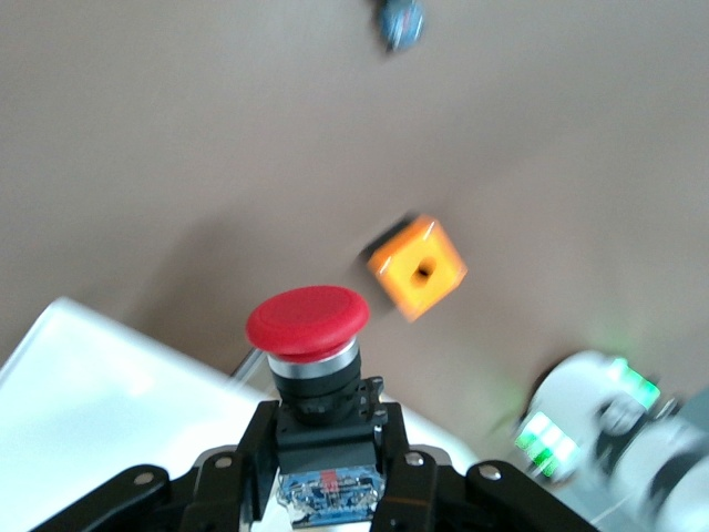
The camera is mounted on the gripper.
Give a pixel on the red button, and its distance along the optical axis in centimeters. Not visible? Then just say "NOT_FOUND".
(307,321), 13.3 centimeters

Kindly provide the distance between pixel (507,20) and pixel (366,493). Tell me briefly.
50.1 centimeters

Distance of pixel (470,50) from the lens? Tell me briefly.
Somewhere near 46.4 centimeters.

